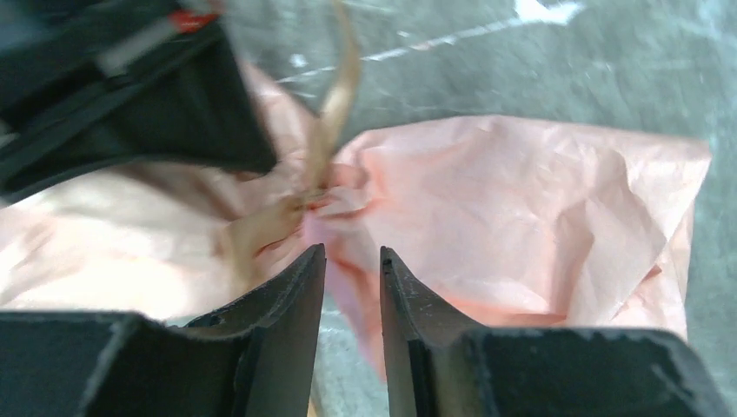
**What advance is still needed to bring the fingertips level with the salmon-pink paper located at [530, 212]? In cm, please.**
2.6 centimetres

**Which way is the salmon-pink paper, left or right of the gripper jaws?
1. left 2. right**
2

